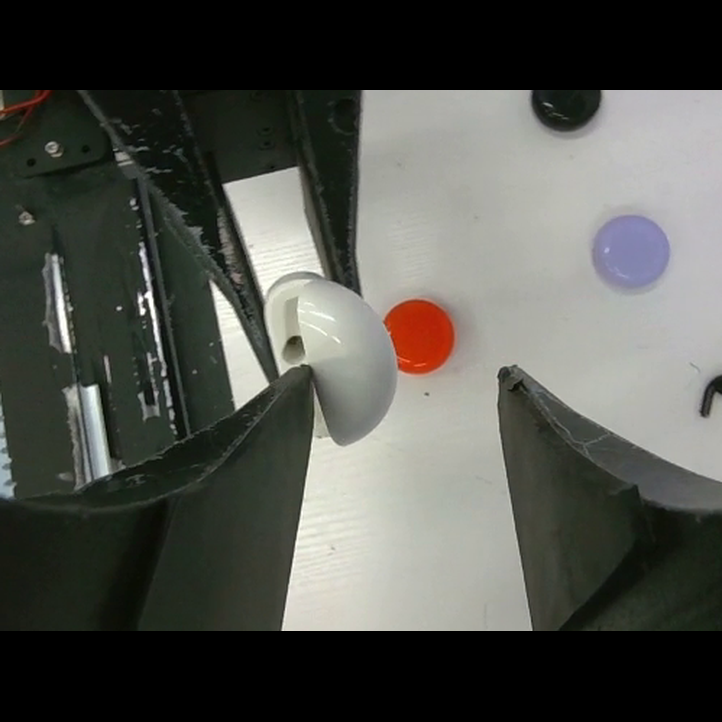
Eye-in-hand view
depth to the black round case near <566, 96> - 38.4 centimetres
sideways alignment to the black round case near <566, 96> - 10.7 centimetres right
